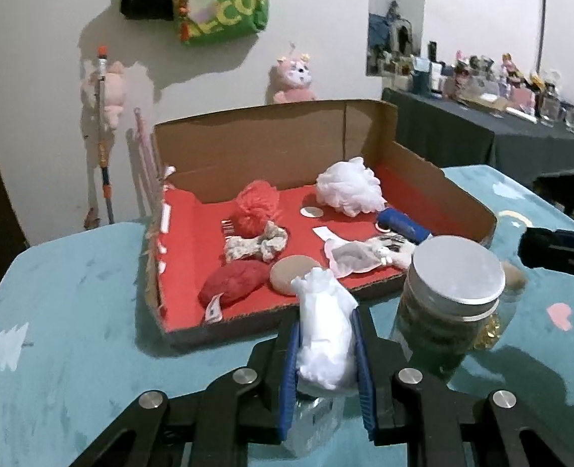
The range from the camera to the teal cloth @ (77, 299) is 312 mm.
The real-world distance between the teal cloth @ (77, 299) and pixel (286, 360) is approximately 346 mm.
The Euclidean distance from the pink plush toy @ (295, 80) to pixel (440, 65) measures 668 mm.
